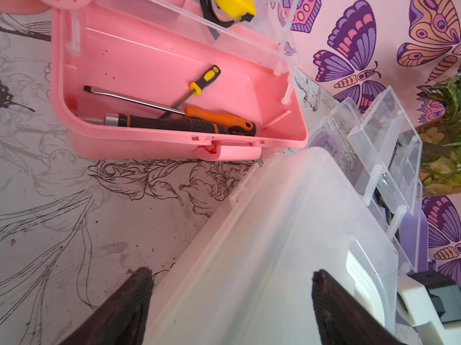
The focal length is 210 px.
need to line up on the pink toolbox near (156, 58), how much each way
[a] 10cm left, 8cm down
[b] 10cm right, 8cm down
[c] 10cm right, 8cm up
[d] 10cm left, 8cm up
[d] 10cm left, 8cm up
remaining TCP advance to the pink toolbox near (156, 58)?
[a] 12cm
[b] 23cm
[b] 23cm
